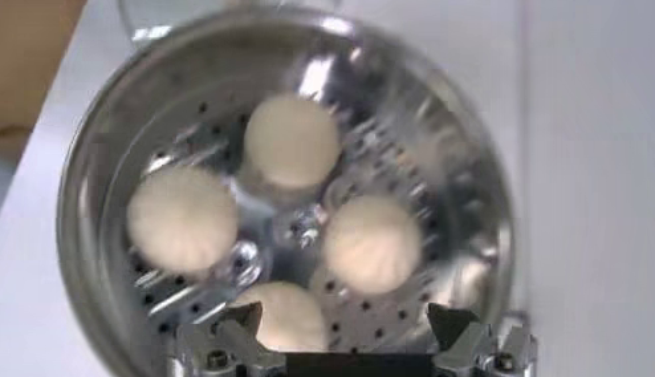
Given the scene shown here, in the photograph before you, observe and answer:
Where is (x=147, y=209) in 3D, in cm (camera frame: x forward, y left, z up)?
(28.2, 11.7, -1.4)

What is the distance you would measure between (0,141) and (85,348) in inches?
41.80

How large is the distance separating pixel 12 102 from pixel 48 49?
0.20 meters

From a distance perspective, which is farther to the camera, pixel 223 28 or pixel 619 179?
pixel 619 179

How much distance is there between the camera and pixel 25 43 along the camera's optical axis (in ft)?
4.28

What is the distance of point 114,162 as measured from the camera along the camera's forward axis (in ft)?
1.01

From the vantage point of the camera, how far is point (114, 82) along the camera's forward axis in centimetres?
27.3

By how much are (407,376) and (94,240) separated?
224mm

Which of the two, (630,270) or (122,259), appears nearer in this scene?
(122,259)

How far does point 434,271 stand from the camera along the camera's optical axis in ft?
1.17

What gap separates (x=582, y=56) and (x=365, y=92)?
1.473ft

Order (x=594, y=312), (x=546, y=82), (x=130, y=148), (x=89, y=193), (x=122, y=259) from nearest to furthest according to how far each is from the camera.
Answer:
(x=89, y=193) → (x=122, y=259) → (x=130, y=148) → (x=594, y=312) → (x=546, y=82)

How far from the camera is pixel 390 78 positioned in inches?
14.10

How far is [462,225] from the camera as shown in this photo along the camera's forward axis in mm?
348

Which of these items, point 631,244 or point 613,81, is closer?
point 631,244

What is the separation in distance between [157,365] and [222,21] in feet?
0.78

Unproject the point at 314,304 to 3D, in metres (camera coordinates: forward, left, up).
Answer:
(0.308, 0.009, -0.083)

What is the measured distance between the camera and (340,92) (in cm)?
38.7

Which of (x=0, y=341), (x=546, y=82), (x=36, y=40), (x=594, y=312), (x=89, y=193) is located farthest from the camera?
(x=36, y=40)

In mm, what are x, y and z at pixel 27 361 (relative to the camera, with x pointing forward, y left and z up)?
(394, 281, -162)

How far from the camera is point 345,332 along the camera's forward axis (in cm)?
32.4

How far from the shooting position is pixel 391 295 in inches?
13.36

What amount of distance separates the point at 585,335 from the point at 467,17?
47.5 cm
